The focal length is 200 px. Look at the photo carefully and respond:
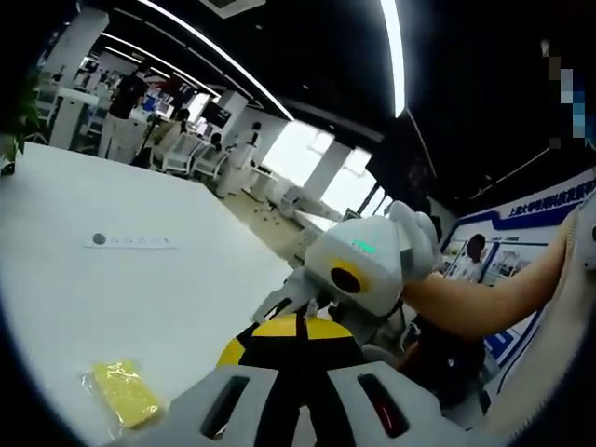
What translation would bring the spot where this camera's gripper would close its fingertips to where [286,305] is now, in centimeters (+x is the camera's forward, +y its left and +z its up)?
(2.5, 1.0, -1.5)

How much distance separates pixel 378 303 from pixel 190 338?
345 mm

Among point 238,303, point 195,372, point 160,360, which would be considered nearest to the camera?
point 160,360

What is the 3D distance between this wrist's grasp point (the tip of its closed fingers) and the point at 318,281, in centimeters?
3.5

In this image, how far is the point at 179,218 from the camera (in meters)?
0.62

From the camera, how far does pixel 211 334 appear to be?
0.32 m

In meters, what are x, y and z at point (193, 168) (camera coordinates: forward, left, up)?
(2.690, 1.707, 0.883)

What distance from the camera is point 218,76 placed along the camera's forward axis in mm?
4374

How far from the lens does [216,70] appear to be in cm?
388.5

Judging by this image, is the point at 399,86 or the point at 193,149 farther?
the point at 193,149

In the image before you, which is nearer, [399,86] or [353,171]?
[399,86]

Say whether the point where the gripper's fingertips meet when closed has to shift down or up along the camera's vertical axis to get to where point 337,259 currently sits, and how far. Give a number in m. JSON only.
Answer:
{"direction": "up", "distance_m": 0.029}

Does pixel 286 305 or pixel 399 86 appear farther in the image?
pixel 399 86

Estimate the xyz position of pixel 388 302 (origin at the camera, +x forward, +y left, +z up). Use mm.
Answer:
(112, -56, -51)

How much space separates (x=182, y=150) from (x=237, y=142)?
137.6 cm

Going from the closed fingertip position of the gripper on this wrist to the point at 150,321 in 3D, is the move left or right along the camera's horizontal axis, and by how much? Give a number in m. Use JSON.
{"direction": "left", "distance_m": 0.271}

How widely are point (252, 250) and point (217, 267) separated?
0.25 metres

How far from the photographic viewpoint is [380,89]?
2.35m

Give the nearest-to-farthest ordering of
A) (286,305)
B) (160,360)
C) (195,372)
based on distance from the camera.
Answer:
(286,305) < (160,360) < (195,372)

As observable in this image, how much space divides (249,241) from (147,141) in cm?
295.0

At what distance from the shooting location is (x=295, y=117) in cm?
528.9

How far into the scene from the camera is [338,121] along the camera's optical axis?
13.389 feet

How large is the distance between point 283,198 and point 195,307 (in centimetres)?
440.3

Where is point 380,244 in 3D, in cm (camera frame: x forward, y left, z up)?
(11.3, -4.8, -1.2)

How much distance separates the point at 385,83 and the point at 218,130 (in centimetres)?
307.3

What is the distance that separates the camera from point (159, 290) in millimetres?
324

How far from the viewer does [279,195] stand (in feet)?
15.53
